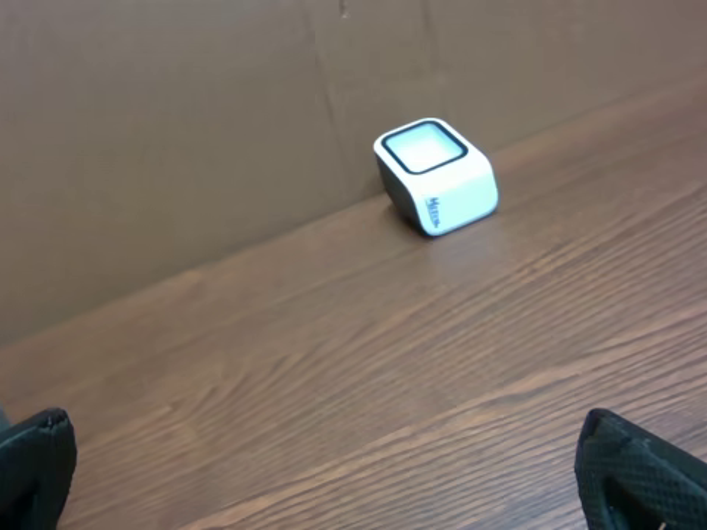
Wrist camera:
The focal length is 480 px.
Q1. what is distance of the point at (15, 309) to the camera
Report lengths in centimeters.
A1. 59.0 centimeters

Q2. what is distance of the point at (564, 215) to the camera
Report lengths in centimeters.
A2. 47.7 centimeters

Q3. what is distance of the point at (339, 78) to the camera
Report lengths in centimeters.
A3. 58.5 centimeters

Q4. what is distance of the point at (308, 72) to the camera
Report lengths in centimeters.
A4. 57.3 centimeters

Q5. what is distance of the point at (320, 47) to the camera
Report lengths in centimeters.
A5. 56.5 centimeters

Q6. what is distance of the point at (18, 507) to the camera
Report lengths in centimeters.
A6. 7.9 centimeters

